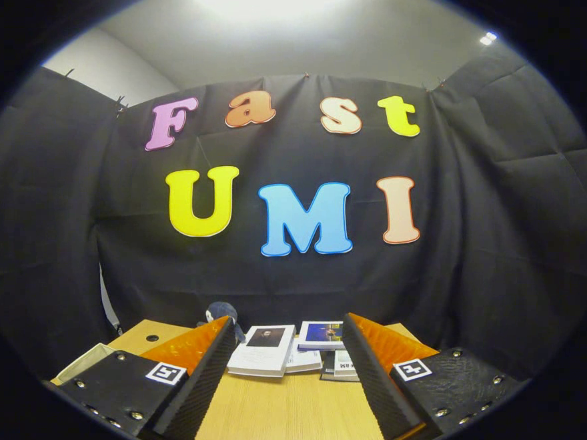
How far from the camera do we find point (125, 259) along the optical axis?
830mm

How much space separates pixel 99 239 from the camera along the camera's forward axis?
826 millimetres

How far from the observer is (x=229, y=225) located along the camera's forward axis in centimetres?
86.9

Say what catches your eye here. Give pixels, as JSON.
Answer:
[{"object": "small dark grey plush toy", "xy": [222, 313]}]

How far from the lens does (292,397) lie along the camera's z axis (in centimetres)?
36.5

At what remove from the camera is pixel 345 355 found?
0.480 m

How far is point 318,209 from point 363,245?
0.808ft

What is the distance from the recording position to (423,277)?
80.2 cm

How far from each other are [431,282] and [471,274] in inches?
7.64

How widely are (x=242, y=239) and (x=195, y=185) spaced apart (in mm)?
346

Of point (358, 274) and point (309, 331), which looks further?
point (358, 274)

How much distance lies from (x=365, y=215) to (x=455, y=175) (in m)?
0.489

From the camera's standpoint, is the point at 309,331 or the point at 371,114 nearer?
the point at 309,331

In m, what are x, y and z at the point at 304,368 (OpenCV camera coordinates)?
(0.034, 0.459, 0.463)

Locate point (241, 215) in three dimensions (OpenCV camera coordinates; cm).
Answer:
(-21.2, -2.2, 87.1)

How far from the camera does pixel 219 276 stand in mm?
850

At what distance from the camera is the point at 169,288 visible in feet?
2.728
